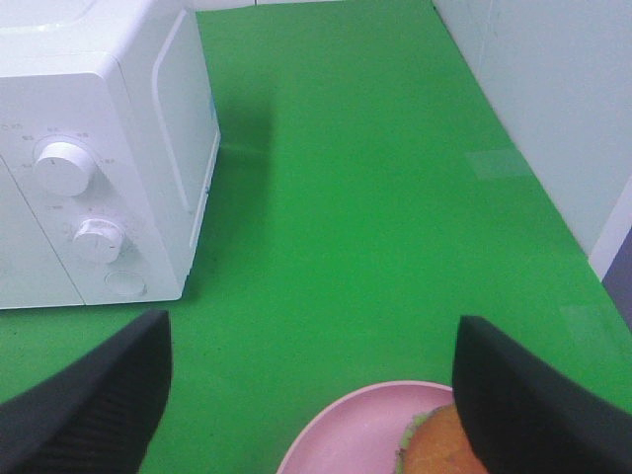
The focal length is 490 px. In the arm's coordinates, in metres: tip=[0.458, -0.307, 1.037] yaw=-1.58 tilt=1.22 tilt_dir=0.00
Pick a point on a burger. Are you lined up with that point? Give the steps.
Burger: pixel (439, 449)
Going straight down, the gripper lands: below the image
Gap right in the image ≈ 0.068 m
Gap up in the image ≈ 0.056 m
Image right, in the arm's axes = (cos(yaw), sin(yaw)) = (cos(-1.58), sin(-1.58)) = (-0.009, -1.000)
Image up, in the arm's axes = (-sin(yaw), cos(yaw)) = (1.000, -0.009)
Move = gap right × image right + gap up × image up = 0.068 × (-0.009, -1.000) + 0.056 × (1.000, -0.009) = (0.055, -0.069) m
Target = tip + move = (0.458, -0.307) + (0.055, -0.069) = (0.513, -0.376) m
Distance to move = √(0.055² + (-0.069)²) = 0.088 m
Lined up (within 0.02 m)? 0.088 ≥ 0.02, so no
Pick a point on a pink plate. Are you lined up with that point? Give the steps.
Pink plate: pixel (346, 435)
Going straight down, the gripper lands: below the image
Gap right in the image ≈ 0.020 m
Gap up in the image ≈ 0.102 m
Image right, in the arm's axes = (cos(yaw), sin(yaw)) = (cos(-1.58), sin(-1.58)) = (-0.009, -1.000)
Image up, in the arm's axes = (-sin(yaw), cos(yaw)) = (1.000, -0.009)
Move = gap right × image right + gap up × image up = 0.020 × (-0.009, -1.000) + 0.102 × (1.000, -0.009) = (0.102, -0.021) m
Target = tip + move = (0.458, -0.307) + (0.102, -0.021) = (0.560, -0.328) m
Distance to move = √(0.102² + (-0.021)²) = 0.104 m
Lined up (within 0.02 m)? 0.104 ≥ 0.02, so no
